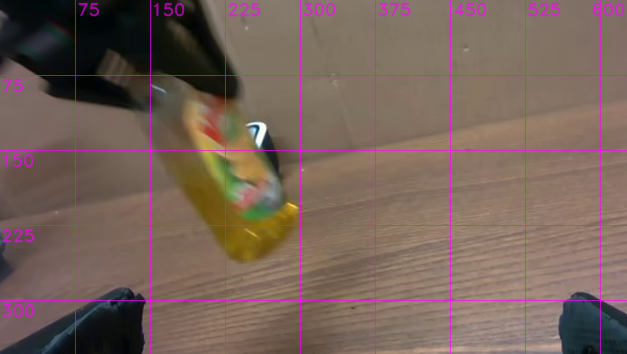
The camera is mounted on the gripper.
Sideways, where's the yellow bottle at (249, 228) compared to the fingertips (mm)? Just about 71 mm left.
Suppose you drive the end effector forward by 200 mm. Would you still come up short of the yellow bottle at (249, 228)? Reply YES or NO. NO
